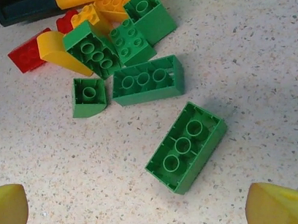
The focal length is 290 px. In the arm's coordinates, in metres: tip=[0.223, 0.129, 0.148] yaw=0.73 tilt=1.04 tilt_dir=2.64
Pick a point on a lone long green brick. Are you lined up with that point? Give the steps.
Lone long green brick: at (185, 146)
Where the gripper would land if lowered vertically: (232, 222)
Gap right in the image ≈ -0.026 m
Gap up in the image ≈ 0.057 m
Image right, in the arm's axes = (cos(yaw), sin(yaw)) = (cos(0.73), sin(0.73)) = (0.745, 0.667)
Image up, in the arm's axes = (-sin(yaw), cos(yaw)) = (-0.667, 0.745)
Move = gap right × image right + gap up × image up = -0.026 × (0.745, 0.667) + 0.057 × (-0.667, 0.745) = (-0.057, 0.025) m
Target = tip + move = (0.223, 0.129) + (-0.057, 0.025) = (0.166, 0.154) m
Length of the move = √((-0.057)² + 0.025²) = 0.062 m
Lined up (within 0.02 m)? 0.062 ≥ 0.02, so no
